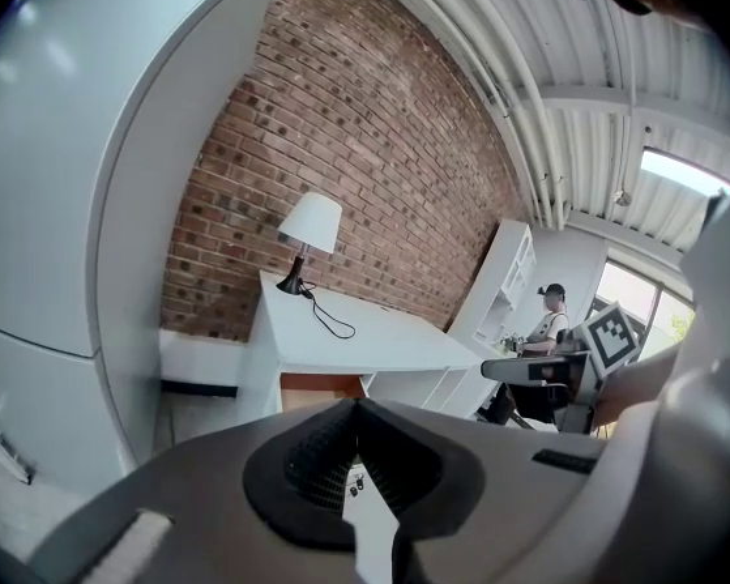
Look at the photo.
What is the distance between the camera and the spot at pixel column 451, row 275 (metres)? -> 1.66 m from the camera.
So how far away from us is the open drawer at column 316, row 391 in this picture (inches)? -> It's 24 in away.
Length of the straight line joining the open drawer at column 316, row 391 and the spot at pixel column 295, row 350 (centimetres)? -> My estimate is 30 cm.
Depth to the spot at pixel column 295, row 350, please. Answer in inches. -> 16 in.
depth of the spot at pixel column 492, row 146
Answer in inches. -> 55 in from the camera.
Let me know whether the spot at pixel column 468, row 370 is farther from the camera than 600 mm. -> Yes.
